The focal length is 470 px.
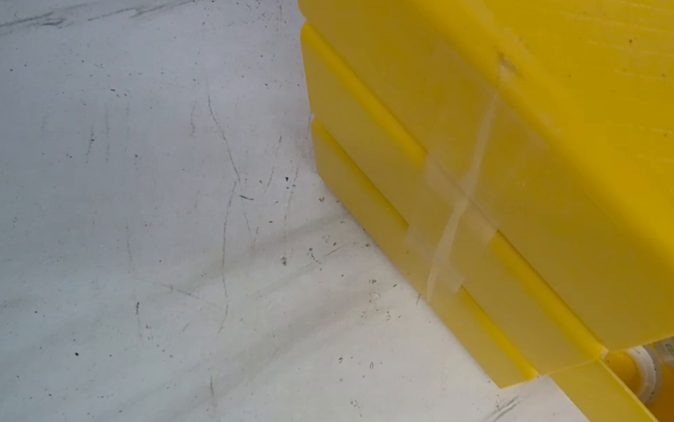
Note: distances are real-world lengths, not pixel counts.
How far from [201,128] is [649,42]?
326 millimetres

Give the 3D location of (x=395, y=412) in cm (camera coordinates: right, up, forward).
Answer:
(4.0, -12.7, 31.2)

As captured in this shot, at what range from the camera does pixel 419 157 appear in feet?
0.707

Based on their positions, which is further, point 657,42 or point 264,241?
point 264,241

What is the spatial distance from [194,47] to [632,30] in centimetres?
35.8

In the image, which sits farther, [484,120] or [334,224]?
[334,224]

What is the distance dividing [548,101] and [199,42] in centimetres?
35.7

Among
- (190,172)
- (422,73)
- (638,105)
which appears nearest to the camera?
(638,105)

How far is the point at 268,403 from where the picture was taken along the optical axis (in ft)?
1.046

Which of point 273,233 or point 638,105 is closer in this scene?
point 638,105

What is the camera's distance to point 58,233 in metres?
0.371

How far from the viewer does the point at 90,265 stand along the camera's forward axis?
1.186 feet

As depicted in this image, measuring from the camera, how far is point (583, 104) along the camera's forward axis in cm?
13.9

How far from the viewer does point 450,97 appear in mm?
170

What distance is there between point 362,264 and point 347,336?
0.168 feet

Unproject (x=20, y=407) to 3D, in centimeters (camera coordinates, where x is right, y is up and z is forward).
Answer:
(-18.5, -11.3, 32.6)

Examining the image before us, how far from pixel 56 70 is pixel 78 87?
22 millimetres

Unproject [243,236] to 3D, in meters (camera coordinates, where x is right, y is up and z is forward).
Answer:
(-0.063, -0.019, 0.366)

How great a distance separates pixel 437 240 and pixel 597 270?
10.6 centimetres

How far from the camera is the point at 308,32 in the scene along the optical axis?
0.791ft

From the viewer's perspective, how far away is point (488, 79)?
5.81 inches

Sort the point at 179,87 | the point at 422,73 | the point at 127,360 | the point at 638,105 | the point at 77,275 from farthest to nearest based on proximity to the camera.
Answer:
the point at 179,87 → the point at 77,275 → the point at 127,360 → the point at 422,73 → the point at 638,105

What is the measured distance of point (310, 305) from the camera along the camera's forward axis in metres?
0.344
